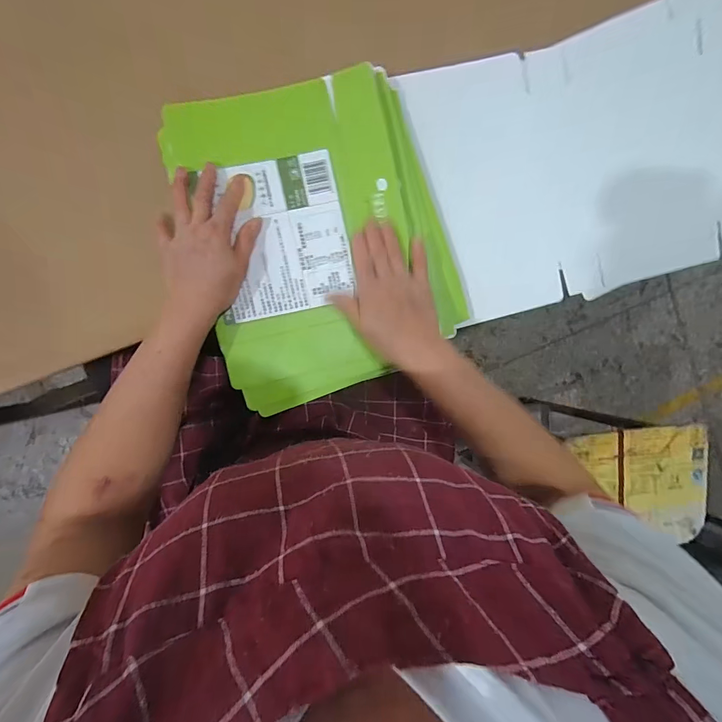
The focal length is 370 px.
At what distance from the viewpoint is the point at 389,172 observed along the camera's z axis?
15.55 inches

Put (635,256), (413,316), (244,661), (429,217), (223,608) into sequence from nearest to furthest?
(244,661) < (223,608) < (413,316) < (429,217) < (635,256)

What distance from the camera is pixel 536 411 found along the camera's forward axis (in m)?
1.10

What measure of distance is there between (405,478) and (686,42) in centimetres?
61.2

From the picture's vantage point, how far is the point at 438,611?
13.5cm

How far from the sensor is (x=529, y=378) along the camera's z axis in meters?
1.23

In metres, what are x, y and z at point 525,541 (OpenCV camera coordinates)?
(0.081, 0.090, 0.181)

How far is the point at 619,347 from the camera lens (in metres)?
1.28

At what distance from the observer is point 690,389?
4.360 ft

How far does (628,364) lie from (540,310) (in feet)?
1.30

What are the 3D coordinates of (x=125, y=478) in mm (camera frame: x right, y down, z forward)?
(-200, 99, 294)

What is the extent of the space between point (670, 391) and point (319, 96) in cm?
150.2

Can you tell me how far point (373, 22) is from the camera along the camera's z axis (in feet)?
1.74

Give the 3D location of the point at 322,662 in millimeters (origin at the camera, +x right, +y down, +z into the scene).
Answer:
(-14, 103, 119)

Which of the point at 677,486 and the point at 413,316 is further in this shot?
the point at 677,486

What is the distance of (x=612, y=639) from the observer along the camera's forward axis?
0.14 meters

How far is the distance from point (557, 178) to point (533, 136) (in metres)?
0.06

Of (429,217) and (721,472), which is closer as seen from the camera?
(429,217)

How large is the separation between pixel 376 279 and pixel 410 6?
0.42 metres

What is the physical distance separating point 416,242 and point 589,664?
1.162ft

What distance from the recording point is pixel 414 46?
1.795ft

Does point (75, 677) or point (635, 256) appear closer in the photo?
point (75, 677)

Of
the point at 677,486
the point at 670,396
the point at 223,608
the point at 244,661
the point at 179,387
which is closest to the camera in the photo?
the point at 244,661
